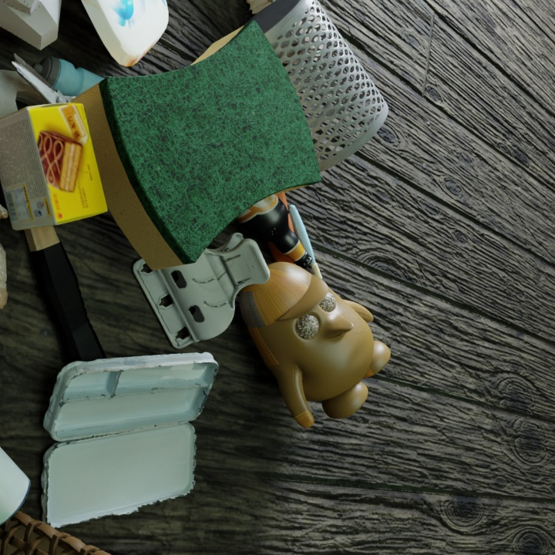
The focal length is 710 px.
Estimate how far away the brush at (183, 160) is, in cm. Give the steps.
Edges: (102, 187), (303, 108)
Real span parallel to the image plane: about 23.4 cm
Span in pixels = sqrt((303 - 102)^2 + (187 - 108)^2) = 216 px
Depth = focal length * real span / span in pixels = 710 * 23.4 / 216 = 76.9 cm
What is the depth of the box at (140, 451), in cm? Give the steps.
Edges: (45, 413), (200, 413)
Real span parallel to the image plane: about 17.2 cm
Span in pixels = 200 - 45 = 155 px
Depth = focal length * real span / span in pixels = 710 * 17.2 / 155 = 78.8 cm
